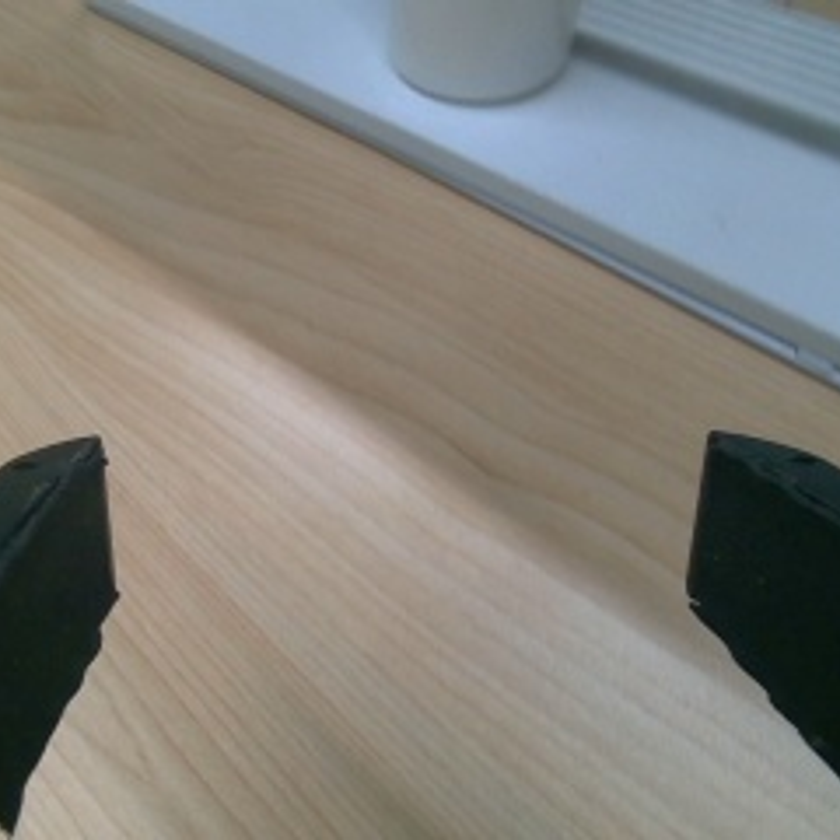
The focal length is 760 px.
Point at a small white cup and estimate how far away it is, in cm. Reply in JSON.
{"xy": [477, 43], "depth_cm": 24.5}
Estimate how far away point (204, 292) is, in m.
0.237
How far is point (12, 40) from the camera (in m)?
0.332
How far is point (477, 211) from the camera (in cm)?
25.5
